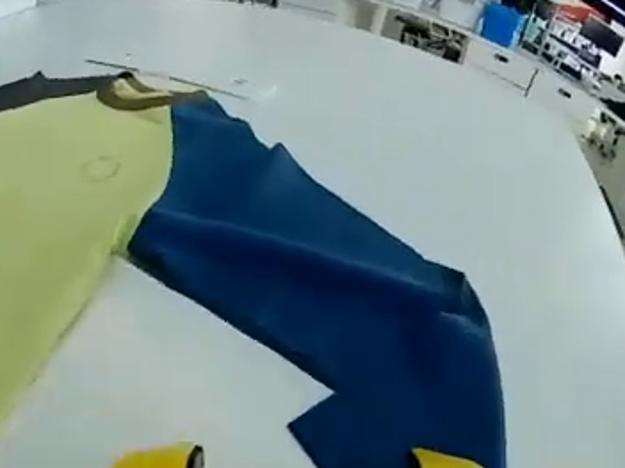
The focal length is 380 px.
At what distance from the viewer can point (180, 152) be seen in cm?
27.0

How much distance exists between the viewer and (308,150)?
1.028 feet

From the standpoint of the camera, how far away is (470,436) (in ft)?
0.459

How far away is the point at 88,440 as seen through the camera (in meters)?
0.117

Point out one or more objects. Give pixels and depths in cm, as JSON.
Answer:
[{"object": "collar", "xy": [137, 91], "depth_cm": 34.6}]

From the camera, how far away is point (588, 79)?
360.2 centimetres

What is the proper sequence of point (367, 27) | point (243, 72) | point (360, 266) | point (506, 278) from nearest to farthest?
point (360, 266) < point (506, 278) < point (243, 72) < point (367, 27)

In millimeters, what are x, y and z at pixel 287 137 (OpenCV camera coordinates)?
(-21, -85, 324)

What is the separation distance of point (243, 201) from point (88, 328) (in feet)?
0.405

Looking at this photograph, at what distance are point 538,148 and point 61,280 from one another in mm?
593

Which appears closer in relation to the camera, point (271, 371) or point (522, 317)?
point (271, 371)

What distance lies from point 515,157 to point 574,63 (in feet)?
17.509

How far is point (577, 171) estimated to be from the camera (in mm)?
471

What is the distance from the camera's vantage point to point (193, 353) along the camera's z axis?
16.0cm

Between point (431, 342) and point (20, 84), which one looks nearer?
point (431, 342)

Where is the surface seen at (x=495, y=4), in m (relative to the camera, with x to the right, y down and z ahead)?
(1.039, -1.337, 1.661)

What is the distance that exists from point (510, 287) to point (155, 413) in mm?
234

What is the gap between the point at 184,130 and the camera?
0.966ft
